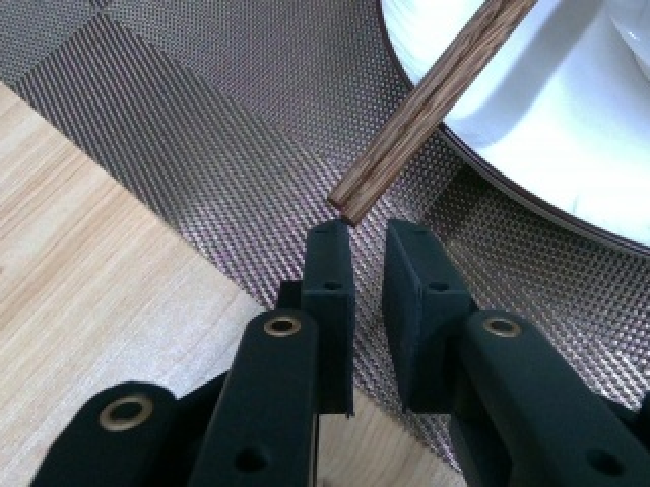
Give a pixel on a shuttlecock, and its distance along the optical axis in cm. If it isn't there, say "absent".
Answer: absent
I need to know: is pixel (x=200, y=47) nearer the camera than pixel (x=19, y=425) is? Reply YES or NO.
Answer: NO
Locate the glossy white ceramic plate and estimate the distance from the camera (cm). If it isn't there, say "absent".
Answer: (x=545, y=130), 13 cm
Which has the lower depth value, pixel (x=545, y=425) or pixel (x=323, y=323)?
Answer: pixel (x=545, y=425)
